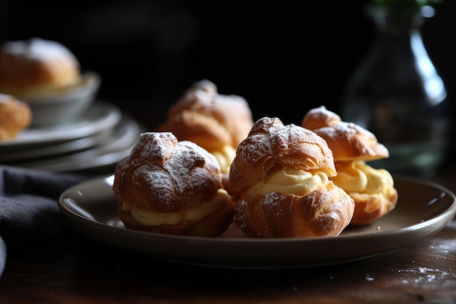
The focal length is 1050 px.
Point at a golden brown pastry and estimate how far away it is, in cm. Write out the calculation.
Pixel: (288, 184)
Edges: (248, 134), (328, 235)
Apparent size = √((328 − 248)² + (235 − 134)²) = 129 px
Actual size ≈ 7.4 cm
Depth = focal length × actual size ÷ apparent size = 1050 × 7.4 ÷ 129 = 60.2 cm
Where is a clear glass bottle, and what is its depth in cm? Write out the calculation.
Pixel: (400, 94)
Edges: (387, 8), (413, 174)
Apparent size = √((413 − 387)² + (174 − 8)²) = 168 px
Actual size ≈ 15.0 cm
Depth = focal length × actual size ÷ apparent size = 1050 × 15.0 ÷ 168 = 93.8 cm
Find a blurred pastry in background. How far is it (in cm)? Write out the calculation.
Pixel: (355, 165)
Edges: (322, 106), (384, 213)
Apparent size = √((384 − 322)² + (213 − 106)²) = 124 px
Actual size ≈ 7.9 cm
Depth = focal length × actual size ÷ apparent size = 1050 × 7.9 ÷ 124 = 66.9 cm
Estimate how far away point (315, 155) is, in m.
0.611
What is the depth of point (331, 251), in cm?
57.6
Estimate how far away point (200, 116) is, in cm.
75.5
